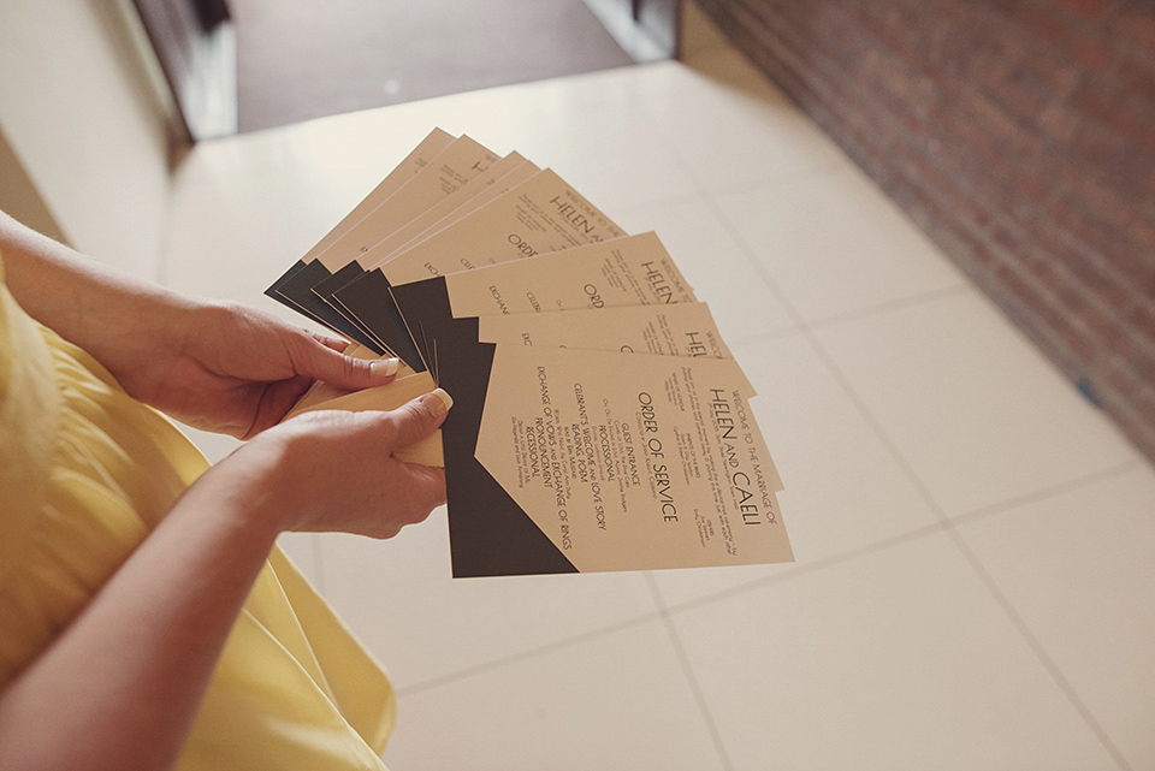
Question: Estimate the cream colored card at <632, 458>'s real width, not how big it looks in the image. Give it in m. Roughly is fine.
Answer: about 0.13 m

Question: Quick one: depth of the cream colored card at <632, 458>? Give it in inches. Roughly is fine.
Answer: about 22 in

